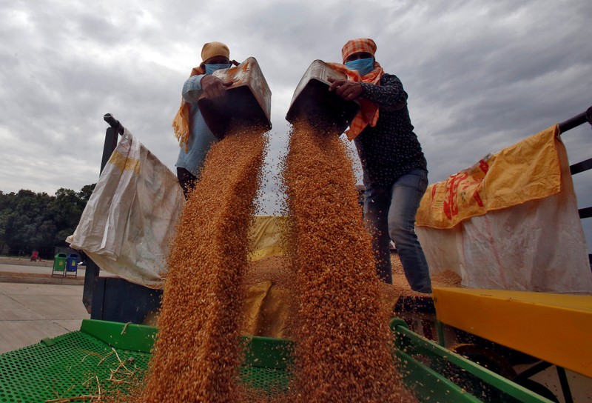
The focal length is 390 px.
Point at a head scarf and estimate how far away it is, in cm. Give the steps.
Position in the image: (184, 106)
Edge pixels: (179, 145), (216, 42)
Span in the image = √((216 - 179)² + (145 - 42)²) = 109 px
Actual span ≈ 67.0 cm
Depth = focal length × actual span / span in the image = 390 × 67.0 / 109 = 239.7 cm
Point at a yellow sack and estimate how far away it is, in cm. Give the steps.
Position in the image: (495, 182)
Edge pixels: (416, 218), (556, 155)
Span in the image = √((556 - 416)² + (218 - 155)²) = 154 px
Actual span ≈ 95.5 cm
Depth = focal length × actual span / span in the image = 390 × 95.5 / 154 = 241.9 cm
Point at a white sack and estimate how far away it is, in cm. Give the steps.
Position in the image: (131, 215)
Edge pixels: (123, 278), (140, 143)
Span in the image = √((140 - 123)² + (278 - 143)²) = 136 px
Actual span ≈ 78.0 cm
Depth = focal length × actual span / span in the image = 390 × 78.0 / 136 = 223.7 cm
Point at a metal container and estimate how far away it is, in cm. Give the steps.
Position in the image: (239, 100)
Edge pixels: (213, 132), (262, 72)
Span in the image = √((262 - 213)² + (132 - 72)²) = 77 px
Actual span ≈ 41.5 cm
Depth = focal length × actual span / span in the image = 390 × 41.5 / 77 = 210.2 cm
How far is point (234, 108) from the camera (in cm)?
214.8
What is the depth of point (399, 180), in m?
2.231
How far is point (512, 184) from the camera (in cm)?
235.8
